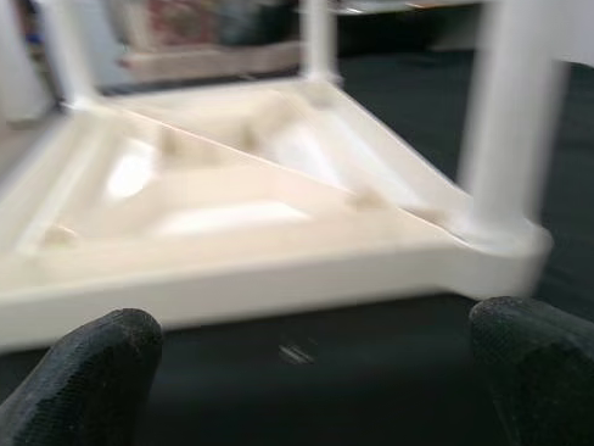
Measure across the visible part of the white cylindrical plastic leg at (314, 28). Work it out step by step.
Real size ≈ 4.3 cm
Edge pixels: (302, 29), (335, 28)
Size in the image = √((335 - 302)² + (29 - 28)²) = 33 px
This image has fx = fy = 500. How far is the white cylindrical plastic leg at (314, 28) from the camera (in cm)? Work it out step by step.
Depth = focal length × real size / size in the image = 500 × 4.3 / 33 = 65.2 cm
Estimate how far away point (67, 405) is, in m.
0.067
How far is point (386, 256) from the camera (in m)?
0.280
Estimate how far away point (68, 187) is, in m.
0.437
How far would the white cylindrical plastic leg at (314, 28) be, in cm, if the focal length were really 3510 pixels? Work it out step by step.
Depth = focal length × real size / size in the image = 3510 × 4.3 / 33 = 457.4 cm
